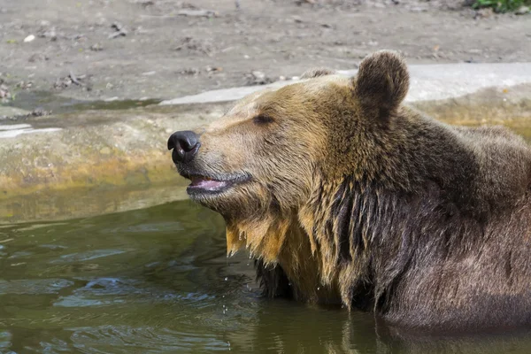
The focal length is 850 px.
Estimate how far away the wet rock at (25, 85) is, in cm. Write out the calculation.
Opposite edges: (14, 84), (33, 85)
Real size: about 25.3 cm
Size in pixels = sqrt((33 - 14)^2 + (85 - 84)^2) = 19 px
Depth = focal length * real size / size in pixels = 850 * 25.3 / 19 = 1131.8 cm
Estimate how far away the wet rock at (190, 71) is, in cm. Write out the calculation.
Opposite edges: (179, 72), (200, 72)
Real size: about 29.0 cm
Size in pixels = 200 - 179 = 21 px
Depth = focal length * real size / size in pixels = 850 * 29.0 / 21 = 1173.8 cm
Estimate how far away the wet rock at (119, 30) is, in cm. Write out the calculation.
Opposite edges: (109, 35), (126, 35)
Real size: about 29.6 cm
Size in pixels = 126 - 109 = 17 px
Depth = focal length * real size / size in pixels = 850 * 29.6 / 17 = 1480.0 cm
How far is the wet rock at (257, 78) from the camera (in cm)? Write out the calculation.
Opposite edges: (246, 80), (274, 79)
Real size: about 35.9 cm
Size in pixels = sqrt((274 - 246)^2 + (80 - 79)^2) = 28 px
Depth = focal length * real size / size in pixels = 850 * 35.9 / 28 = 1089.8 cm
